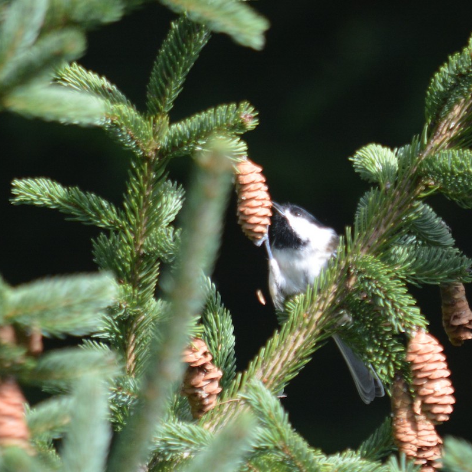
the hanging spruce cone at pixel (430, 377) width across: 0.022 m
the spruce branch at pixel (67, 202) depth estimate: 0.612 m
